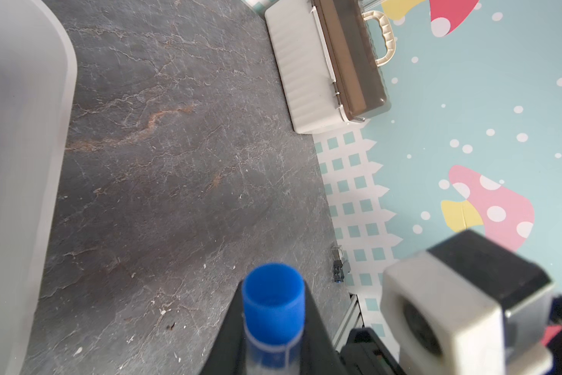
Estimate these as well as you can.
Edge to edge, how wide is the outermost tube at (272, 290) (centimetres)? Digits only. 1.6
